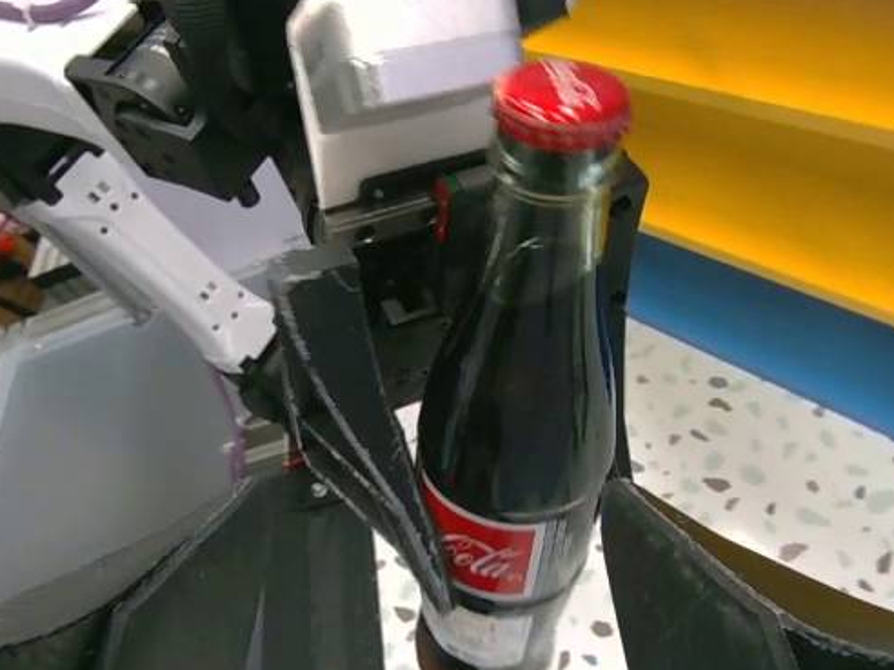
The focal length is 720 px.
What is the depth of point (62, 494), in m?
0.813
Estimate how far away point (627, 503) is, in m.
0.128
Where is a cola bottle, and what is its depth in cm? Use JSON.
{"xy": [518, 414], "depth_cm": 18.4}
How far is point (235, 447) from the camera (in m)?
0.752
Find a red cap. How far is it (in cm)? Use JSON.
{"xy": [566, 106], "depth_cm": 13.5}
